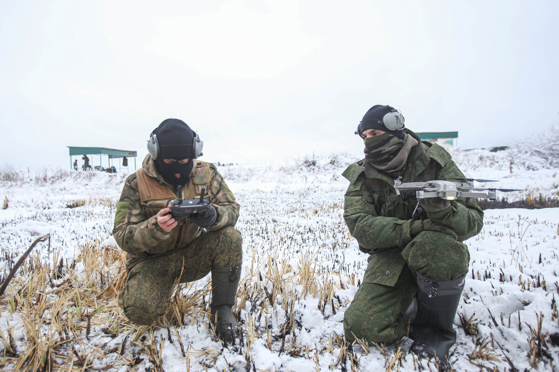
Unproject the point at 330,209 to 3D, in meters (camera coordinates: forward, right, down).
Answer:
(8.46, 1.52, 0.71)

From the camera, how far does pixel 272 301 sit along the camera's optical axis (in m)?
2.63

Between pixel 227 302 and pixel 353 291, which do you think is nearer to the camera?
pixel 227 302

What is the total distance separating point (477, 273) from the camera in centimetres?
305

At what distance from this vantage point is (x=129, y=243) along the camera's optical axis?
2.14 meters

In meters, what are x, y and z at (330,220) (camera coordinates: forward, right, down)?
(6.82, 1.21, 0.82)

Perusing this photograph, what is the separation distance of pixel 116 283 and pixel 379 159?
2.71m

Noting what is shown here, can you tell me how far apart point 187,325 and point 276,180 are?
16.3m

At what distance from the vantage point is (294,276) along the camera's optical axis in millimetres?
3129

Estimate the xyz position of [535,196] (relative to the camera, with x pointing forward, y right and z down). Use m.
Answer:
(9.94, 8.86, 0.36)

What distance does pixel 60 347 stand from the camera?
1.98m

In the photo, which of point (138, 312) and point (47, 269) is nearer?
point (138, 312)

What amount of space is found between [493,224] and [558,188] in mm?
8469

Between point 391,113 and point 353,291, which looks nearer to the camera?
point 391,113

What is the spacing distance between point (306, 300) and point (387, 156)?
154 cm

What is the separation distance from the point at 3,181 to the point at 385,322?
22.7 meters

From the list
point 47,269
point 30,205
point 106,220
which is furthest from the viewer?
point 30,205

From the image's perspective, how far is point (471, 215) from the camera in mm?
2131

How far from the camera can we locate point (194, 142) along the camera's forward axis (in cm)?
237

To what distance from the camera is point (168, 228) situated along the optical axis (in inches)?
79.0

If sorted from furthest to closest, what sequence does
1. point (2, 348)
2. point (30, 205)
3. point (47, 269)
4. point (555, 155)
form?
1. point (555, 155)
2. point (30, 205)
3. point (47, 269)
4. point (2, 348)

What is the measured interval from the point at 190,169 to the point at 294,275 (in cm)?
149

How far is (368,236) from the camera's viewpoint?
7.57ft
